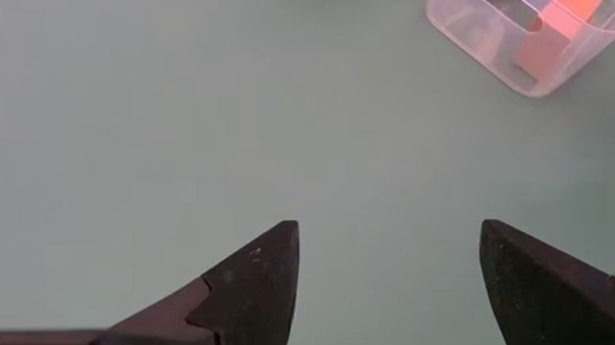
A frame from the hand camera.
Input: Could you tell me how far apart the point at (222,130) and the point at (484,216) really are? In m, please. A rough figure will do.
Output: 0.17m
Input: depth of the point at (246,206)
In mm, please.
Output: 258mm
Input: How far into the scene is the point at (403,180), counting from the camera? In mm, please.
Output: 273mm
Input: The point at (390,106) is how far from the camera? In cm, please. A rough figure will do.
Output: 30cm
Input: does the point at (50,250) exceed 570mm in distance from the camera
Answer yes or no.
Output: no
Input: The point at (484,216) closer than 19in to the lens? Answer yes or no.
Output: yes
